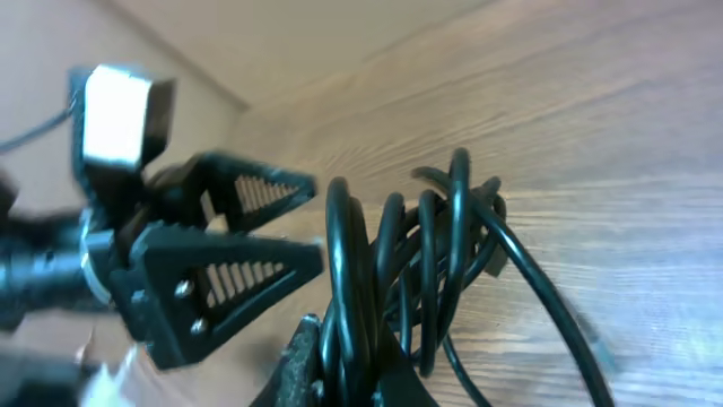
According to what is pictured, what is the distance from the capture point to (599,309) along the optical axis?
32.6 cm

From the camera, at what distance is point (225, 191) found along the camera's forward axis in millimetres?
258

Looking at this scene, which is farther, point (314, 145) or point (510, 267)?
point (314, 145)

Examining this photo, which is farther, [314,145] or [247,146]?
[247,146]

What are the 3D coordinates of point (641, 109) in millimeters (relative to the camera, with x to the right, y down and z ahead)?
(297, -97, 381)

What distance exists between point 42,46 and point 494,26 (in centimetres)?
94.9

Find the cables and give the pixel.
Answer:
(453, 260)

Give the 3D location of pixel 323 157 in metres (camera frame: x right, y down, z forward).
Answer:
(-0.069, -0.087, 0.727)

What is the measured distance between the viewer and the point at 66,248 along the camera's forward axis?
18.5 centimetres

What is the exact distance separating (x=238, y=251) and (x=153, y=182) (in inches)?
3.69

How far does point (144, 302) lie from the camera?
0.153 meters

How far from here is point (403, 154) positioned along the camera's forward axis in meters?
0.582

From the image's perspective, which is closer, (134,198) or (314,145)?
(134,198)

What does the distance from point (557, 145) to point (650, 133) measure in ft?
0.280

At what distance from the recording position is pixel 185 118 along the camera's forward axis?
1035 mm

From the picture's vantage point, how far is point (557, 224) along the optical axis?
382mm

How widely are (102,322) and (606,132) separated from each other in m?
1.019

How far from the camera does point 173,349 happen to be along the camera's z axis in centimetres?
15.8
